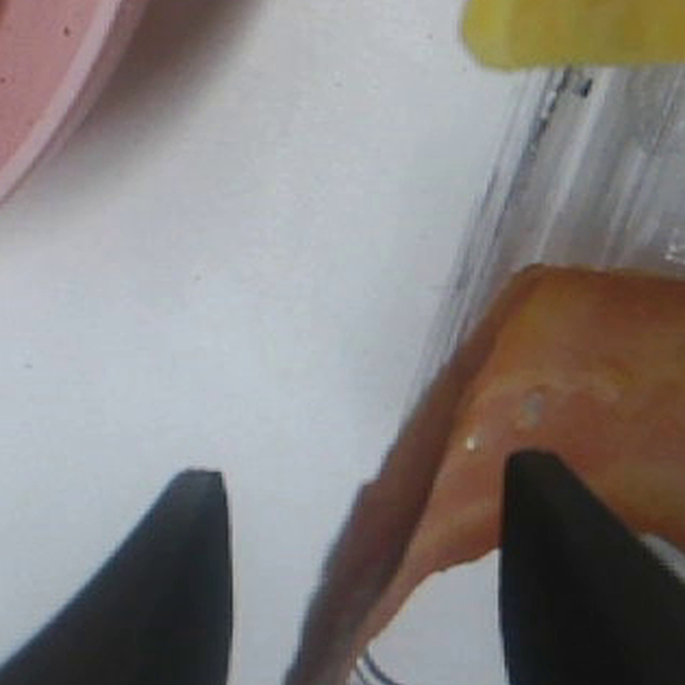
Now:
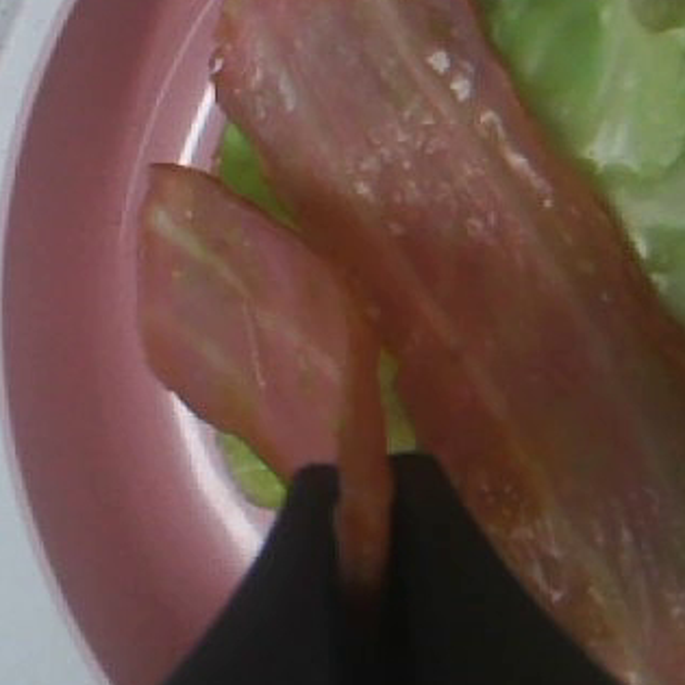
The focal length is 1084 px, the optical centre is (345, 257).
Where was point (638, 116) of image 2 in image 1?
out of view
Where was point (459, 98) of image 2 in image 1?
out of view
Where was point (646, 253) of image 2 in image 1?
out of view
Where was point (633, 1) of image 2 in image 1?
out of view
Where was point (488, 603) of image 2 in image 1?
on the gripper
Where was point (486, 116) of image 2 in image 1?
out of view
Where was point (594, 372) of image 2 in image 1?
out of view
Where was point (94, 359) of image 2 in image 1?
out of view
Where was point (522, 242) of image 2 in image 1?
out of view
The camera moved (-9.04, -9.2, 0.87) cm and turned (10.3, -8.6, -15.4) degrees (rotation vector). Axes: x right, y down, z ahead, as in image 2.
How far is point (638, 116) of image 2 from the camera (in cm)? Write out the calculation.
In image 1: out of view, so can't triangulate
Estimated depth ≈ 16.3 cm
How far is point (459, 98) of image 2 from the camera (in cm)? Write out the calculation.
In image 1: out of view, so can't triangulate
Estimated depth ≈ 17.2 cm
